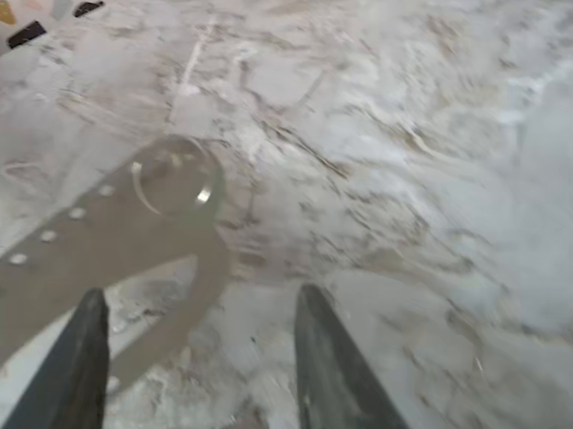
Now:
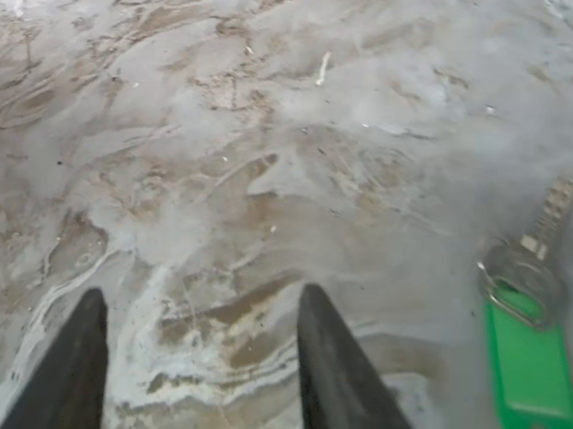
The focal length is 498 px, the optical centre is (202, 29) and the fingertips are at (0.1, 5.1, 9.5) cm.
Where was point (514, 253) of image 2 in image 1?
out of view
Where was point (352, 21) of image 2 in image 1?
out of view
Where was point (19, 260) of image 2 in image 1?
[191, 410]
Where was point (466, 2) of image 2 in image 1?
out of view
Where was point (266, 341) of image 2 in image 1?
out of view
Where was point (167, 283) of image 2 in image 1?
out of view
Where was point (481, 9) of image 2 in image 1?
out of view
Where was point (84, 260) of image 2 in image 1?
out of view
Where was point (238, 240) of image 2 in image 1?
out of view
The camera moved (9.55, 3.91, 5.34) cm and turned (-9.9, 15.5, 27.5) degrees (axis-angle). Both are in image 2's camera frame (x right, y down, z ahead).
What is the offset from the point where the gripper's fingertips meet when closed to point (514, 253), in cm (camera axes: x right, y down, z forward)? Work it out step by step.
In image 1: out of view, so can't triangulate
Estimated depth ≈ 17.8 cm
Right of the camera ≈ 11.2 cm
Down from the camera ≈ 7.5 cm
Offset = (right, down, depth) - fingertips = (11.2, 7.5, 17.8) - (0.1, 5.1, 9.5) = (11.1, 2.4, 8.3) cm
If I closed now, would that point be between the fingertips? no
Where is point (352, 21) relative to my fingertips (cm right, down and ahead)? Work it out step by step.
In image 1: out of view, so can't triangulate
Estimated depth ≈ 25.7 cm
Right of the camera = (x - centre x) × depth / focal length = (352 - 202) × 25.7 / 498 = 7.7 cm
Down from the camera = (y - centre y) × depth / focal length = (21 - 29) × 25.7 / 498 = -0.4 cm
Offset = (right, down, depth) - fingertips = (7.7, -0.4, 25.7) - (0.1, 5.1, 9.5) = (7.6, -5.5, 16.2) cm
If I closed now, would that point be between the fingertips? no
